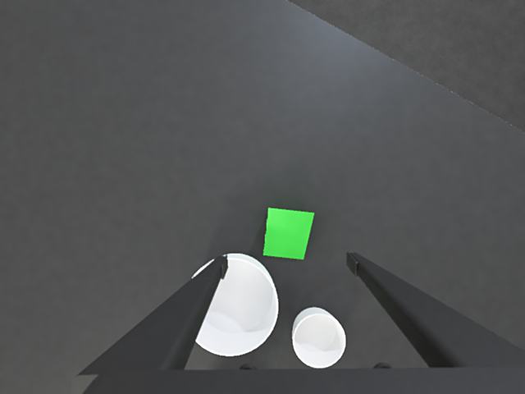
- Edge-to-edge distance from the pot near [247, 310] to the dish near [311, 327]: 3 centimeters
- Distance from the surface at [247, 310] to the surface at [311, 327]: 9 centimeters
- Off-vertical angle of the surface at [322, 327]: 90 degrees
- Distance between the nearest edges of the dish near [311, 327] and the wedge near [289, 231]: 6 centimeters
